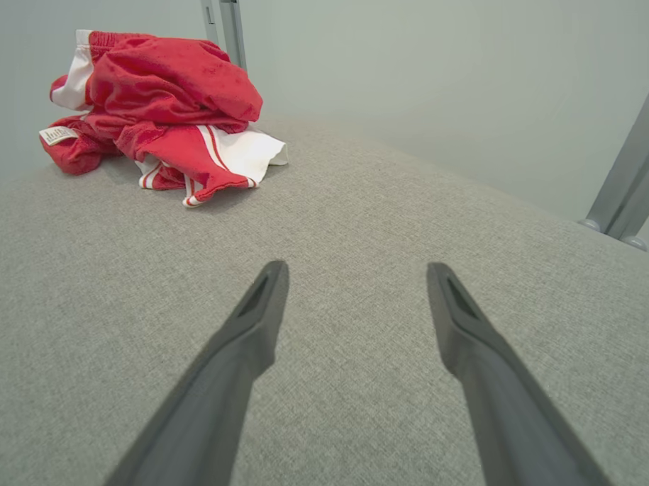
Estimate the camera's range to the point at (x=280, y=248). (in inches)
It's 10.5 in away.
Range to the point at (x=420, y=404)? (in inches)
The depth is 6.7 in.
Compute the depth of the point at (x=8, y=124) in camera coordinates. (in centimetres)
Somewhere near 71.8 cm.
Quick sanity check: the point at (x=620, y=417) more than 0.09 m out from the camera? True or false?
true
